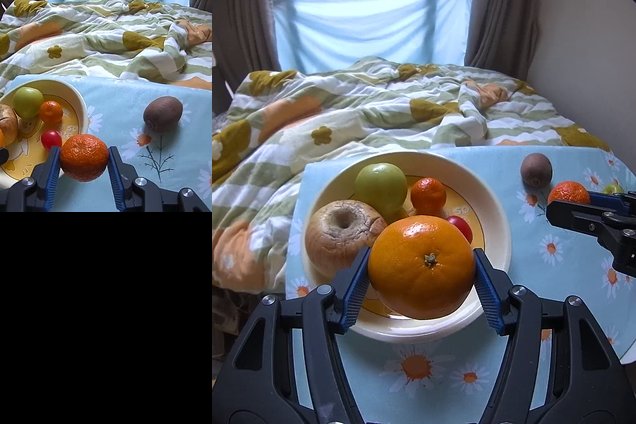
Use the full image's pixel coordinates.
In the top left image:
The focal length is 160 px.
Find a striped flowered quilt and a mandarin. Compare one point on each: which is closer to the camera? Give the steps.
Striped flowered quilt: pixel (108, 38), depth ≈ 62.2 cm
Mandarin: pixel (84, 157), depth ≈ 10.2 cm
Depths: 10.2 < 62.2
Answer: mandarin
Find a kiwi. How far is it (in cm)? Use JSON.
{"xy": [162, 114], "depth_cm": 19.8}
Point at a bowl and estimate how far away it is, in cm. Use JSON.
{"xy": [79, 100], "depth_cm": 24.1}
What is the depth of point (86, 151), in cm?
10.4
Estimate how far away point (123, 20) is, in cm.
79.3
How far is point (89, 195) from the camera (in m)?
0.194
